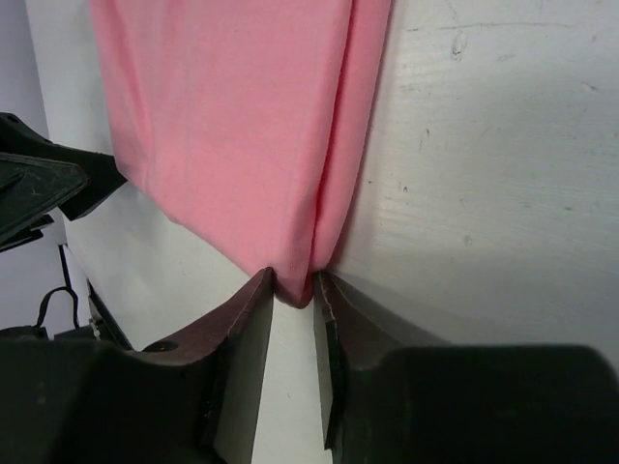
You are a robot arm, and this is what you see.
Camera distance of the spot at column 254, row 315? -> That's 10.9 centimeters.
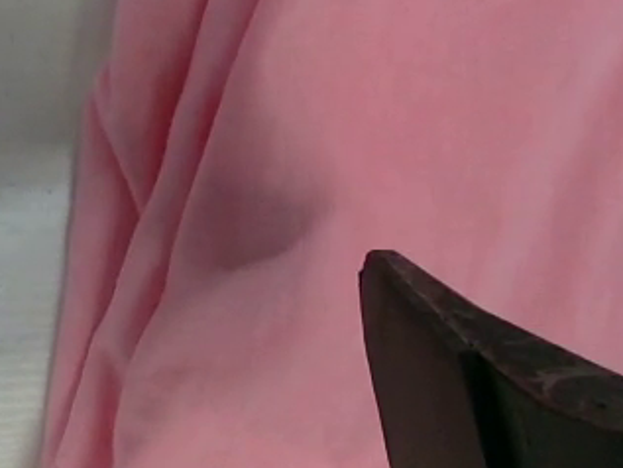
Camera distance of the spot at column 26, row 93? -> That's 14.7 centimeters.
